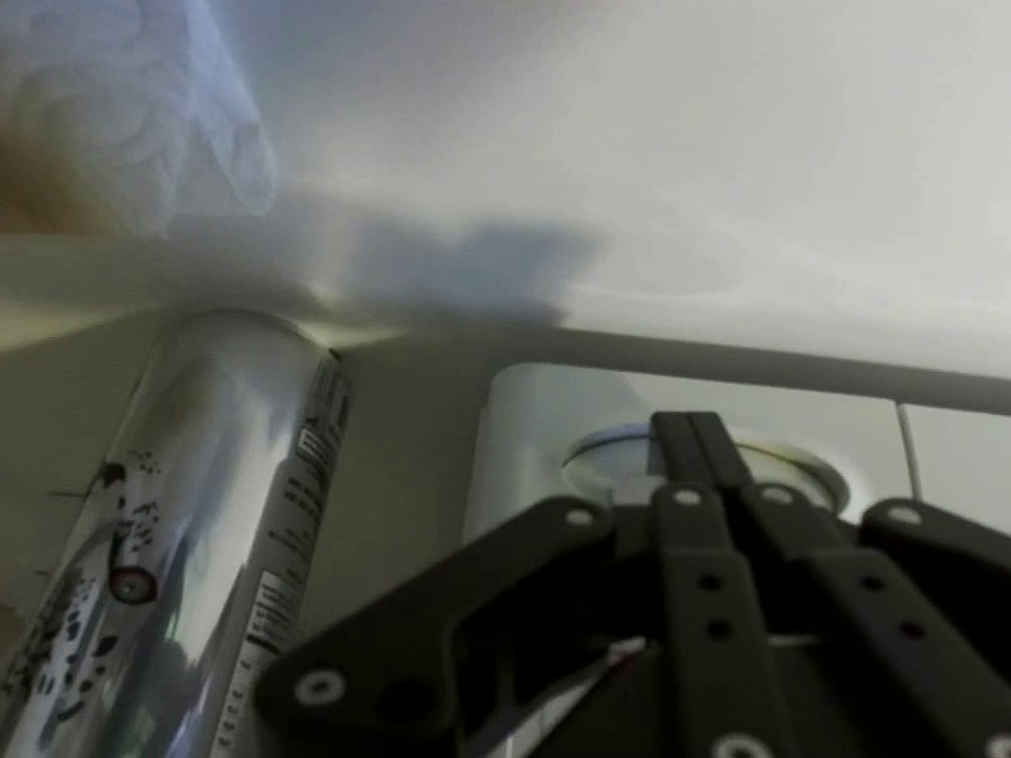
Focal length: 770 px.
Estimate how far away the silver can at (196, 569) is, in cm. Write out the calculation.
Actual size ~ 5.1 cm
Edge pixels: (81, 518), (297, 614)
Apparent size = sqrt((297 - 81)**2 + (614 - 518)**2) = 236 px
Distance from the camera = focal length * actual size / apparent size = 770 * 5.1 / 236 = 16.6 cm
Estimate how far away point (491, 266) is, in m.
0.190
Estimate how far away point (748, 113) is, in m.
0.150
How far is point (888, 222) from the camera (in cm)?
17.0
